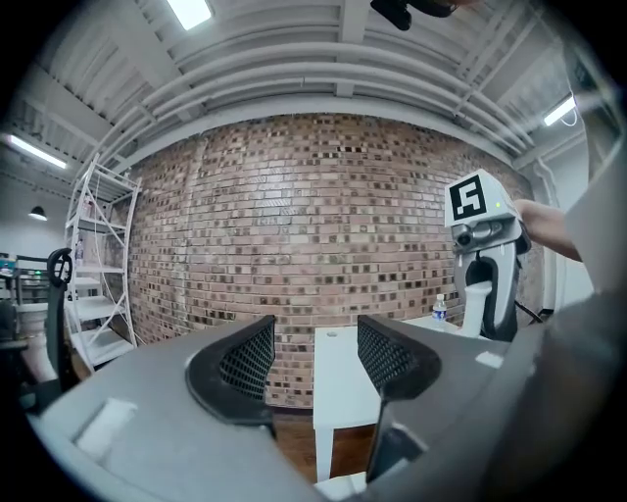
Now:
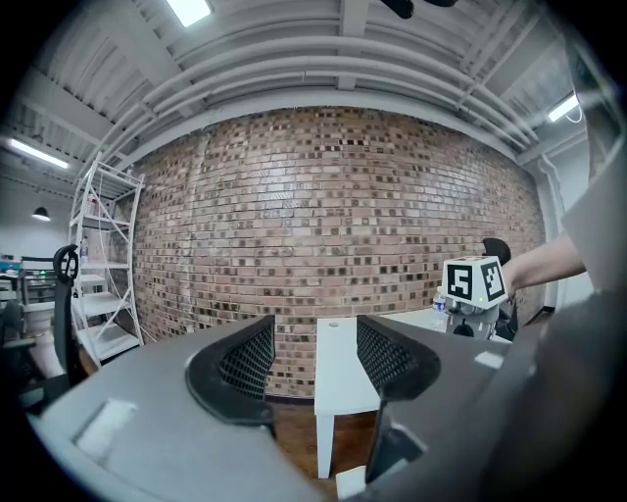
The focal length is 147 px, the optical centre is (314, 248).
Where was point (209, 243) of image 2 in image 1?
[205, 250]
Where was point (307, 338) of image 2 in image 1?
[304, 348]
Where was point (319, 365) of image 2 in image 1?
[317, 374]
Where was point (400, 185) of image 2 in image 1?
[398, 192]
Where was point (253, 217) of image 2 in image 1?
[250, 224]
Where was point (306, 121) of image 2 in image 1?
[304, 127]
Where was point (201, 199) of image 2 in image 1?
[198, 205]
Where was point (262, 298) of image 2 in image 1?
[258, 307]
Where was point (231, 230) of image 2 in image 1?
[228, 237]
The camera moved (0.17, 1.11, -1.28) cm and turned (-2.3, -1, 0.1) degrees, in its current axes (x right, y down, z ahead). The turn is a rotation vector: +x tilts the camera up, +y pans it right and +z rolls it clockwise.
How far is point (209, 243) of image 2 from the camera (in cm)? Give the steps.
Match in image 1: (205, 250)
Lens distortion: too large to triangulate
Estimated depth ≈ 88.1 cm
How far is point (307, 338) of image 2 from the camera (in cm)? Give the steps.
Match in image 1: (304, 348)
Lens distortion: too large to triangulate
Estimated depth ≈ 83.0 cm
